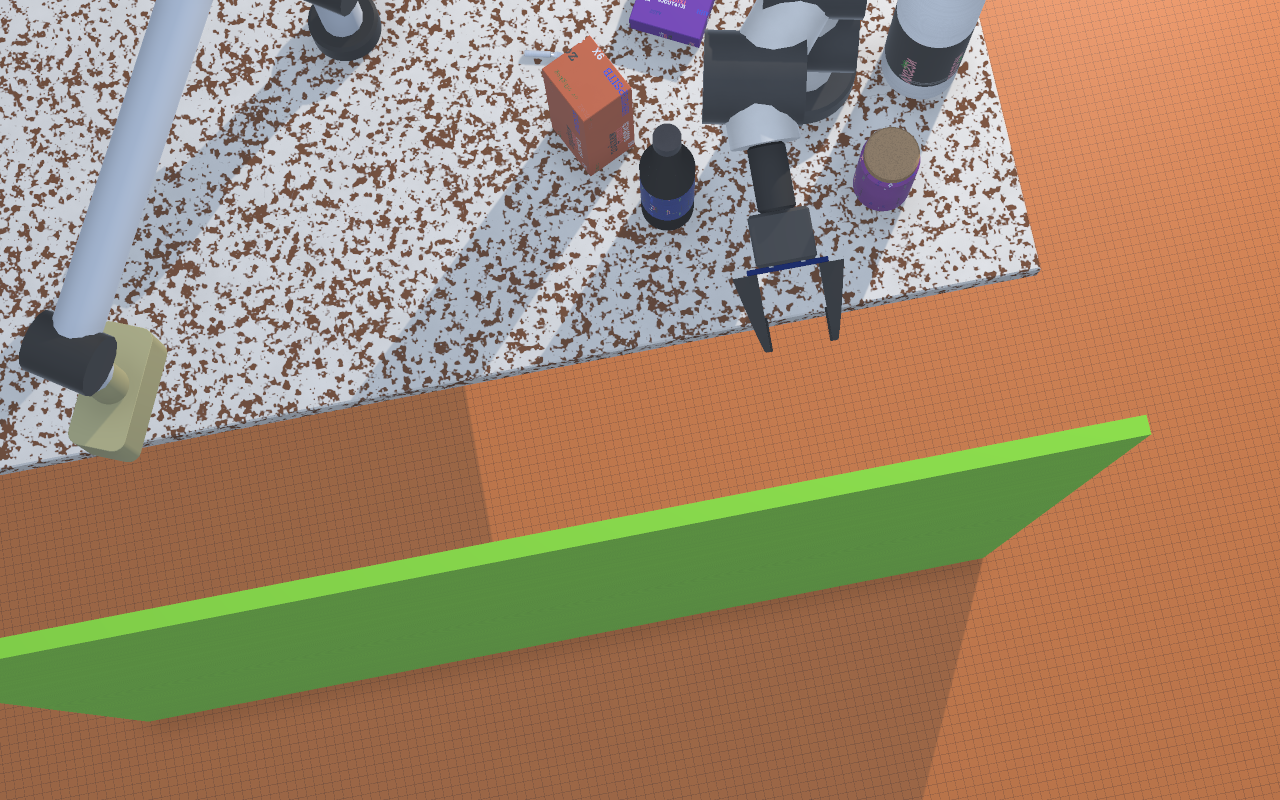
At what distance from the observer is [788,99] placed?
76.79 inches

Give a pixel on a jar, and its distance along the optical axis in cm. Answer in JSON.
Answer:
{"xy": [886, 169], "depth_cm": 204.9}

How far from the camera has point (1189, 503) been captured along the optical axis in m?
2.892

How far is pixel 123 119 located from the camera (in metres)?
1.735

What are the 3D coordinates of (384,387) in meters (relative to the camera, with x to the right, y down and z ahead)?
(-0.285, -0.014, 2.126)

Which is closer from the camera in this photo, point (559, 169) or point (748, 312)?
point (748, 312)

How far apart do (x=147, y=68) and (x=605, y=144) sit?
22.03 inches

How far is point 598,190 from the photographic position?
7.113 feet

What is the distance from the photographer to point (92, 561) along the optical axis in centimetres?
290.2

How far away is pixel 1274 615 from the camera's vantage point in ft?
9.372

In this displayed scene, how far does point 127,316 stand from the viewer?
2148 mm

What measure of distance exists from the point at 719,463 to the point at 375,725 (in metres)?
0.651

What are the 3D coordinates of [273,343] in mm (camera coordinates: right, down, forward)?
(-412, -63, 2138)

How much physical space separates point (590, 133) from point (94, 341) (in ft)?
1.892

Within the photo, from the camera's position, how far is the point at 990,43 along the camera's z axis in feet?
9.989

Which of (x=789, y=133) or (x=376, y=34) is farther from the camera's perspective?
(x=376, y=34)

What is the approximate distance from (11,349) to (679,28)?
838 mm

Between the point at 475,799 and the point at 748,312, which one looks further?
the point at 475,799
